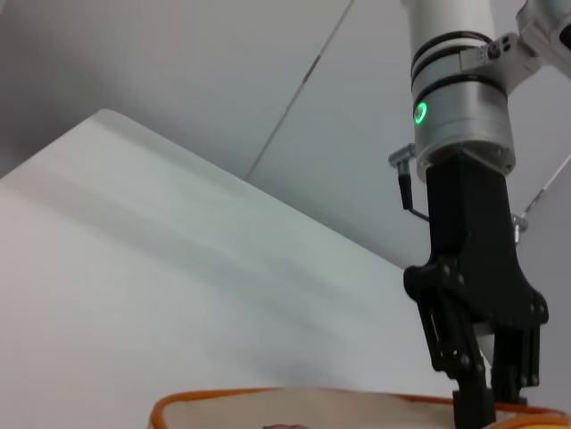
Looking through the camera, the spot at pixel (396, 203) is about 88 cm away.
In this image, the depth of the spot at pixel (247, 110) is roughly 82 cm.
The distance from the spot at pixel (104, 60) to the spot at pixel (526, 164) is 66 cm.
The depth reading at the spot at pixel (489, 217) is 34 cm.
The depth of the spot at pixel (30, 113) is 80 cm.
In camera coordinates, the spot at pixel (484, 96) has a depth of 37 cm.
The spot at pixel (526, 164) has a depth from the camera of 86 cm.
